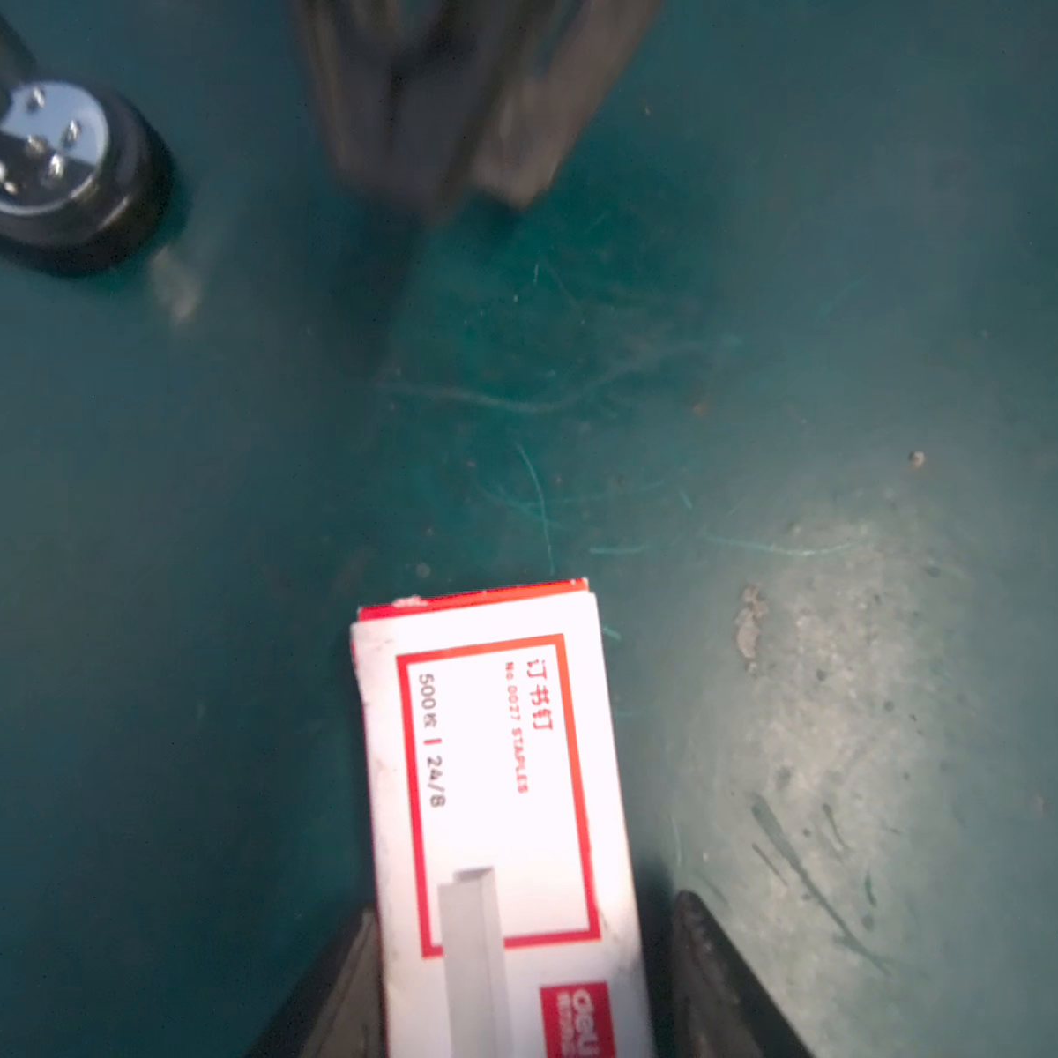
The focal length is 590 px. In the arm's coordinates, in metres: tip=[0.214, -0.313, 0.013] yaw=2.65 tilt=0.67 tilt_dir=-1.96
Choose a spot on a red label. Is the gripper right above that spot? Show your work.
Red label: pixel (578, 1022)
Going straight down, the gripper lands at: (518, 913)
Gap right in the image ~ 0.009 m
Gap up in the image ~ -0.011 m
Image right, in the arm's axes = (cos(yaw), sin(yaw)) = (cos(2.65), sin(2.65)) = (-0.882, 0.472)
Image up, in the arm's axes = (-sin(yaw), cos(yaw)) = (-0.472, -0.882)
Move = gap right * image right + gap up * image up = 0.009 * (-0.882, 0.472) + (-0.011) * (-0.472, -0.882) = (-0.003, 0.014) m
Goal = tip + move = (0.214, -0.313) + (-0.003, 0.014) = (0.211, -0.299) m
Length of the move = sqrt((-0.003)**2 + 0.014**2) = 0.014 m
Lined up (within 0.02 m)? 0.014 < 0.02, so yes
